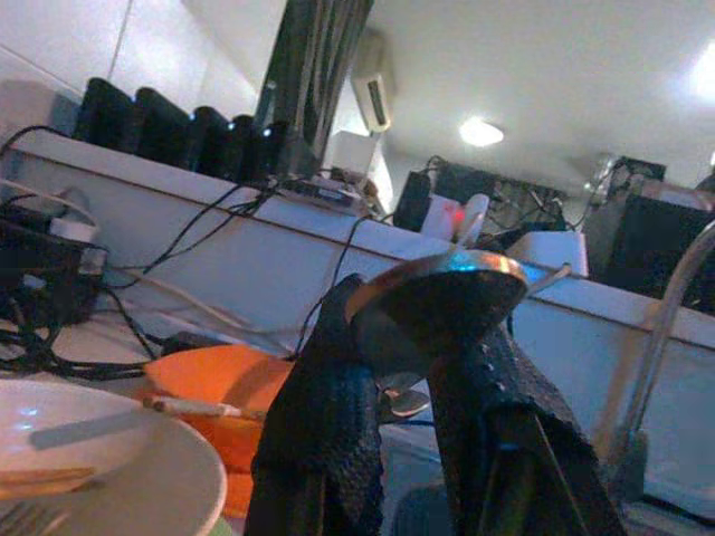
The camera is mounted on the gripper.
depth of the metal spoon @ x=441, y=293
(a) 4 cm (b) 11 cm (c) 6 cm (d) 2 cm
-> c
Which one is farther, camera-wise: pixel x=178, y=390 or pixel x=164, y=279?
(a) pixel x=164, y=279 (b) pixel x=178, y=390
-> a
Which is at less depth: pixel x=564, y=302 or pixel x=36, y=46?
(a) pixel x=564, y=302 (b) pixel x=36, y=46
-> a
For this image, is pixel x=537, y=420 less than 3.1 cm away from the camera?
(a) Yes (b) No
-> b
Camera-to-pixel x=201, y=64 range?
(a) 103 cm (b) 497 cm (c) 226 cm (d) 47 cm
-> a
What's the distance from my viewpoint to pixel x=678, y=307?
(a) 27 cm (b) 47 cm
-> b
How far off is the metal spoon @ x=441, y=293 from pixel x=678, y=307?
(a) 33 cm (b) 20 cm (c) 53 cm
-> c
